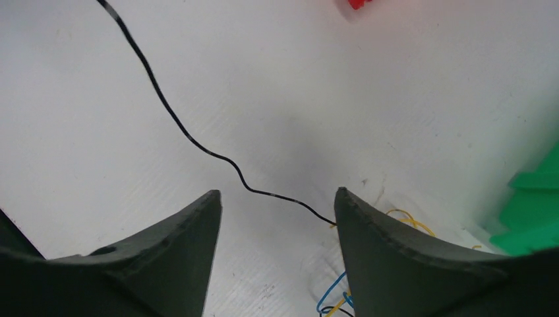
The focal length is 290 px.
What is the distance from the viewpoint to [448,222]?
22.7 cm

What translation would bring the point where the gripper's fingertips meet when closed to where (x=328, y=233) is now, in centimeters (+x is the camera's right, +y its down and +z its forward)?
(4.1, 4.1, 8.0)

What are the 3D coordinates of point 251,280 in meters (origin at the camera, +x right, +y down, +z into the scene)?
(-0.023, 0.096, 0.229)

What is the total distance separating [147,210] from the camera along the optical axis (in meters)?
0.237

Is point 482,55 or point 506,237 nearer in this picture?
point 506,237

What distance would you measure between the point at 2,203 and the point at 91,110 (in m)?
0.110

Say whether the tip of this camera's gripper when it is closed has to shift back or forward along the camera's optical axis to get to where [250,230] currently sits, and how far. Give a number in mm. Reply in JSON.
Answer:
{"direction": "forward", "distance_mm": 83}

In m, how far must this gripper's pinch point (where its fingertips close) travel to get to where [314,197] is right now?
0.089

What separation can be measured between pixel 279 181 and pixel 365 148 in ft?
0.247

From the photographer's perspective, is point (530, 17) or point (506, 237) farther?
point (530, 17)

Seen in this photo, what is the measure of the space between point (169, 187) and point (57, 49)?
6.32 inches

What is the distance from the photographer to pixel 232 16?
246 mm

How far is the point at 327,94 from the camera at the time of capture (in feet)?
0.779

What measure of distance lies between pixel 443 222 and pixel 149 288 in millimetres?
228

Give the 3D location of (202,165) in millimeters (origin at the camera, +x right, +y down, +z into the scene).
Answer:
(-65, 4, 237)

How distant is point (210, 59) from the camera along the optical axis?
0.243 m

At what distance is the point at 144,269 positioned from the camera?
66 millimetres

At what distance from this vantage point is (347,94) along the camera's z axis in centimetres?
23.7

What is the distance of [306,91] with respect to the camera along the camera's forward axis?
0.238 m

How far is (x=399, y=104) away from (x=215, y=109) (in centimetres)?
15.4

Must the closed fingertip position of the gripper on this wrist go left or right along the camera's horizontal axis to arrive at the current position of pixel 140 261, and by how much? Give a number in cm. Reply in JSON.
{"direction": "left", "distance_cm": 3.0}

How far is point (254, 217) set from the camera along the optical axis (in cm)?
23.3

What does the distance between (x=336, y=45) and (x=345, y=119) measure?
64 mm

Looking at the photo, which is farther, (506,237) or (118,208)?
(118,208)

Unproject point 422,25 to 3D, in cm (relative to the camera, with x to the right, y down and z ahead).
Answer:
(12.1, -11.5, 23.9)
